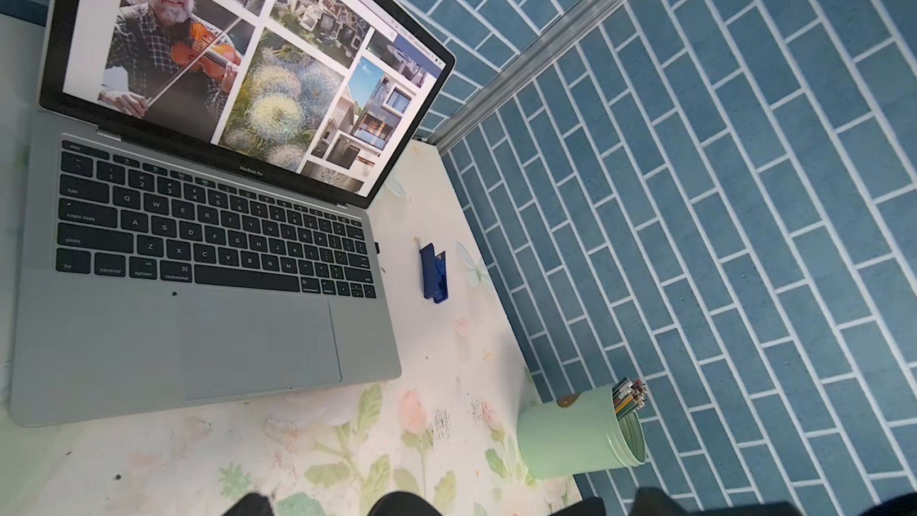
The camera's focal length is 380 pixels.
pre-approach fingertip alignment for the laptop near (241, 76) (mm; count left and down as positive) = [184, -89]
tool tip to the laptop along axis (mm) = 308
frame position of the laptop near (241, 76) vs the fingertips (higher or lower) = higher
